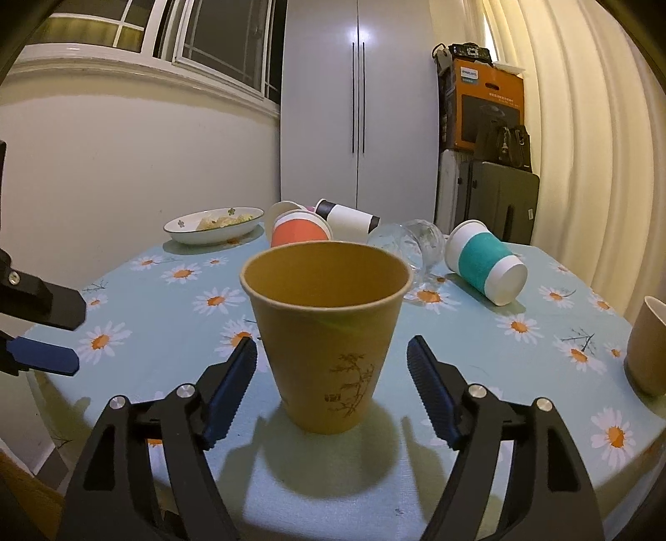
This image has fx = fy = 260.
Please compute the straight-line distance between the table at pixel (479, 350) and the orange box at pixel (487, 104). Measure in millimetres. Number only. 1414
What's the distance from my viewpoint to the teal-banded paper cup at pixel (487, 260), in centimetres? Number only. 23.2
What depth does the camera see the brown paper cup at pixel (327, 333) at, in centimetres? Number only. 8.0
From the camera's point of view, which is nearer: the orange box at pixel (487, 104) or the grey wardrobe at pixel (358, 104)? orange box
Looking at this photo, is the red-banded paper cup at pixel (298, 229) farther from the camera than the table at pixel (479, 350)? yes
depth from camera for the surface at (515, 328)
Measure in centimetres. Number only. 19.5
